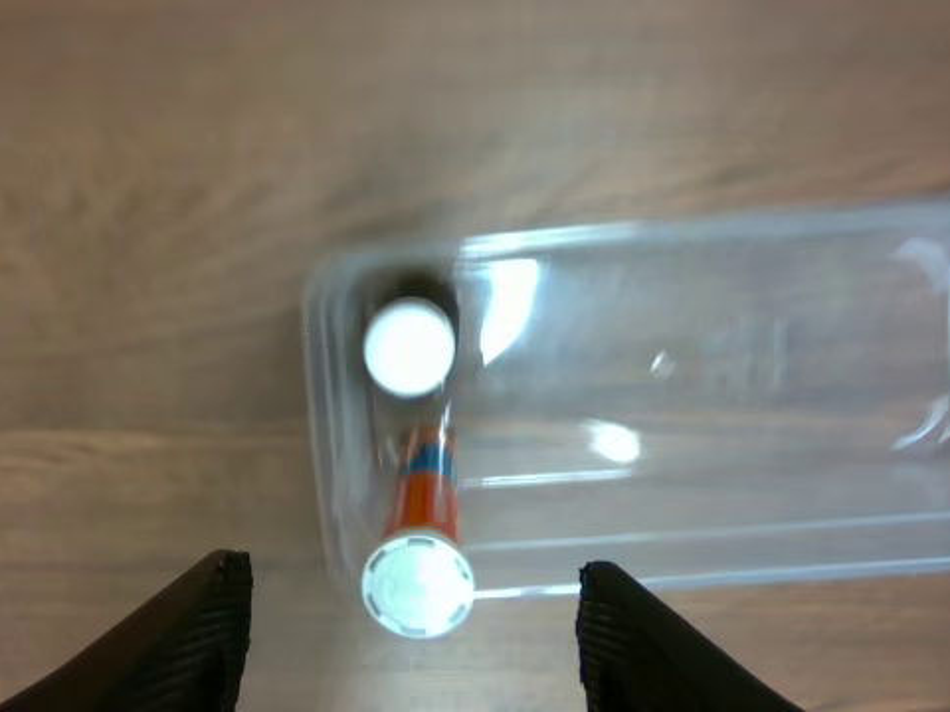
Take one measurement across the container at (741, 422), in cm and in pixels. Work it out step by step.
Physical span ≈ 19.2 cm
Opposite edges: (670, 223), (696, 586)
Span in the image = √((696 - 670)² + (586 - 223)²) = 364 px
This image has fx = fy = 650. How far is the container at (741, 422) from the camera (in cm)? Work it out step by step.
Depth = focal length · physical span / span in the image = 650 · 19.2 / 364 = 34.3 cm
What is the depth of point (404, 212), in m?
0.320
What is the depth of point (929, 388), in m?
0.328
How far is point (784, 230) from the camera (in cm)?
31.9
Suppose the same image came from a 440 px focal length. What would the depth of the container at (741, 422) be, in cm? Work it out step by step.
Depth = focal length · physical span / span in the image = 440 · 19.2 / 364 = 23.2 cm
